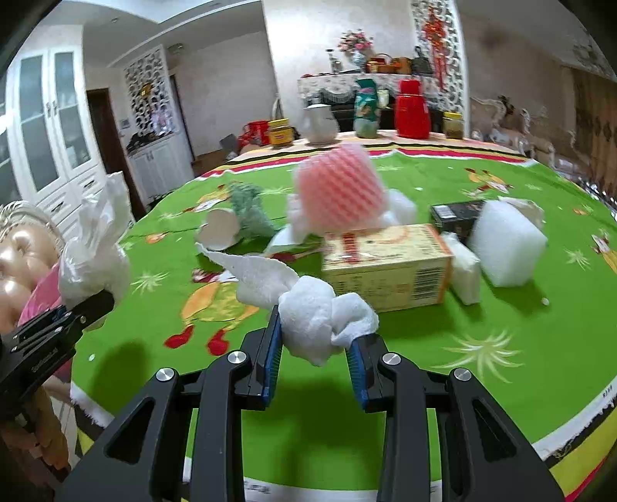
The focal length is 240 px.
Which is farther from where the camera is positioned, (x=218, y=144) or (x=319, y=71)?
(x=218, y=144)

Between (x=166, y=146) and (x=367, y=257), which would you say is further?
(x=166, y=146)

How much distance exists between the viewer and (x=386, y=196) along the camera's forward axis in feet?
0.670

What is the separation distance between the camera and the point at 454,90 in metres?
1.686

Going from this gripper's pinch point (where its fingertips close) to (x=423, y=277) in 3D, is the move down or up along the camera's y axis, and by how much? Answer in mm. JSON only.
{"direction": "up", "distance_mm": 20}

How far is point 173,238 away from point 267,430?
34.6 centimetres

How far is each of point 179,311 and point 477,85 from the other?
3.891 meters

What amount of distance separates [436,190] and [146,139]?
3.697 metres

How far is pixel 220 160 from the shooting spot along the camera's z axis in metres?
3.732

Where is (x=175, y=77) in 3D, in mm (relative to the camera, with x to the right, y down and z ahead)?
(-2342, -3076, 2742)

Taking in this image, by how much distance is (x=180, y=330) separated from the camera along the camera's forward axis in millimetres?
197

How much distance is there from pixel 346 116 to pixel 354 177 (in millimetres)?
2329

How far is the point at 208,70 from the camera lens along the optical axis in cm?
275.7

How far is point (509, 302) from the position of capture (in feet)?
0.529

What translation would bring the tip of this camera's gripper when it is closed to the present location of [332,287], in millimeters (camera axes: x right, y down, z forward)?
(15, -14, 41)

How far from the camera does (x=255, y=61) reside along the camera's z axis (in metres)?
2.740

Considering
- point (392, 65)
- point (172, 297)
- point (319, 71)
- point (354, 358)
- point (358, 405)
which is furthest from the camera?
point (319, 71)

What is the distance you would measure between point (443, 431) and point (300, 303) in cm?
8.1

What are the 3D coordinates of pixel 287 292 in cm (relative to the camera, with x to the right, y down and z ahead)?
(-1.2, 1.9, 11.6)

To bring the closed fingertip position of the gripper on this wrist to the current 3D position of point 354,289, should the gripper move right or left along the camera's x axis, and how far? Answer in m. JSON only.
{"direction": "right", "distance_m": 0.031}

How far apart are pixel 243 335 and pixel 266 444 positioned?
0.314 feet

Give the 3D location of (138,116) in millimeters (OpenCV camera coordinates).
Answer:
(-2573, -2076, 2387)

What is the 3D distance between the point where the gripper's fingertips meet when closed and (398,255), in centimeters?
8.0

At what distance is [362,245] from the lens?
0.180 meters

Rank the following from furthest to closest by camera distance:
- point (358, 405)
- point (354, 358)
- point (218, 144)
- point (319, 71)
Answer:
1. point (218, 144)
2. point (319, 71)
3. point (358, 405)
4. point (354, 358)

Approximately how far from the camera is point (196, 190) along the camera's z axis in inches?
22.19

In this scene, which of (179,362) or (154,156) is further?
(154,156)
